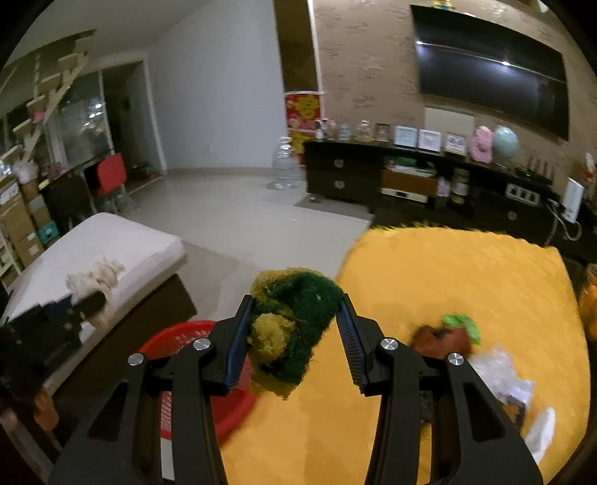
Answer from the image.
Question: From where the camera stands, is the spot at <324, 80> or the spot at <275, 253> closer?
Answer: The spot at <275, 253>

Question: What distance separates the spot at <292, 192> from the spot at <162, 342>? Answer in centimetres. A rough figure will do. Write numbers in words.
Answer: One hundred sixty-one centimetres

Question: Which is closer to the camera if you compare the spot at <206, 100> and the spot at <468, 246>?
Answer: The spot at <468, 246>

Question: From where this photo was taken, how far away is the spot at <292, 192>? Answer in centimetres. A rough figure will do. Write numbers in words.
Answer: One hundred eighty centimetres

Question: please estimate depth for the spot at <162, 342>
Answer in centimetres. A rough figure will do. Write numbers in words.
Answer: Thirty-one centimetres

